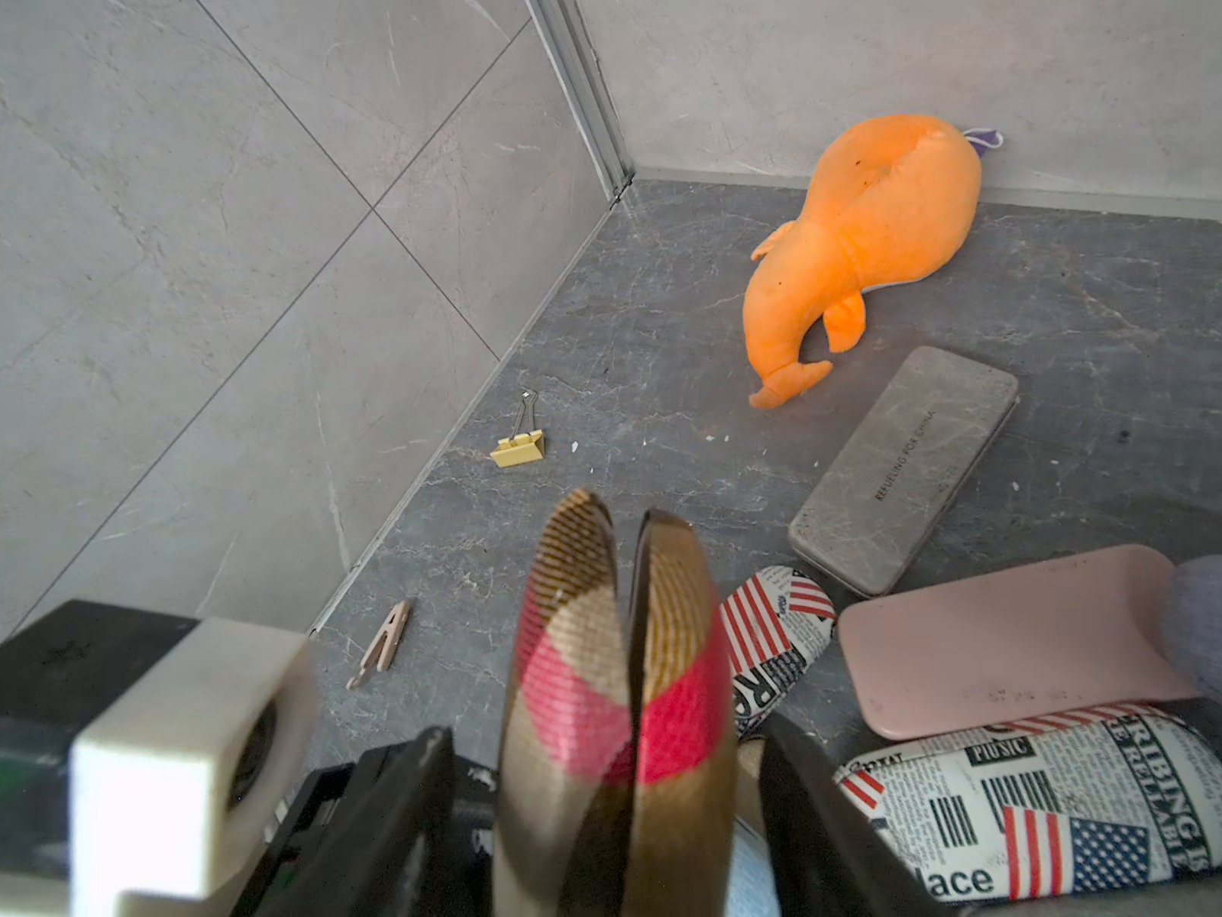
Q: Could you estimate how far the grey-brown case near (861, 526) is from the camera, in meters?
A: Its depth is about 0.323 meters.
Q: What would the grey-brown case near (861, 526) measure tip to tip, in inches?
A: 6.5 inches end to end.
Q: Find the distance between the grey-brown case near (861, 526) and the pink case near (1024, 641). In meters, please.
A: Looks like 0.094 meters.
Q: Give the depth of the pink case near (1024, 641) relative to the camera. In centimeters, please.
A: 26.6 centimeters from the camera.
